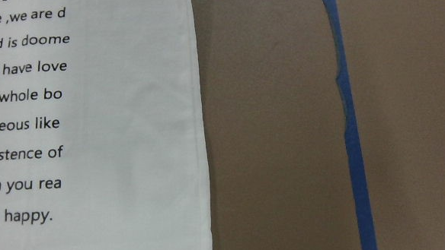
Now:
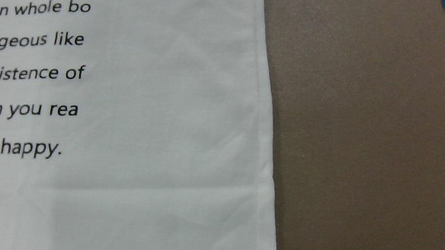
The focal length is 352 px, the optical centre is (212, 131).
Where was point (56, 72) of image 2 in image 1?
[40, 152]
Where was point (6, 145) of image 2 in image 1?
[8, 214]
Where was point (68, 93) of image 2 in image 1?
[52, 170]
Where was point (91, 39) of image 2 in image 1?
[65, 123]
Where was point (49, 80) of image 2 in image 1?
[35, 160]
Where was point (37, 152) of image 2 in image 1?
[33, 219]
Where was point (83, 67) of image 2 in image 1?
[61, 147]
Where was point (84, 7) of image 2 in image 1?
[57, 94]
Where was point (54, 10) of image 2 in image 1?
[32, 98]
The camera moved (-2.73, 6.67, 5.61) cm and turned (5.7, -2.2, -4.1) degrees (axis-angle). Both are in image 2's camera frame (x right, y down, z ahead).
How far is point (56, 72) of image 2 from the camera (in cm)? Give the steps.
Same point in image 1: (40, 152)
Lens distortion: small
With the camera's turn undone = (40, 152) rotated by (-5.7, 2.2, 4.1) degrees = (53, 175)
Parallax in y = 175 - 72 = 103 px
Pixels from centre = 175 - 131 = 44 px
Depth = (focal length · move down - pixels from centre · move ahead) / parallax = (352 · 6.67 - 44 · 5.61) / 103 = (2347.84 - 246.84) / 103 = 2101 / 103 = 20.4 cm
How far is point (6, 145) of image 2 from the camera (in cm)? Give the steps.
Same point in image 1: (8, 214)
Lens distortion: small
With the camera's turn undone = (8, 214) rotated by (-5.7, 2.2, 4.1) degrees = (14, 235)
Parallax in y = 235 - 145 = 90 px
Pixels from centre = 235 - 131 = 104 px
Depth = (focal length · move down - pixels from centre · move ahead) / parallax = (352 · 6.67 - 104 · 5.61) / 90 = (2347.84 - 583.44) / 90 = 1764.4 / 90 = 19.6 cm
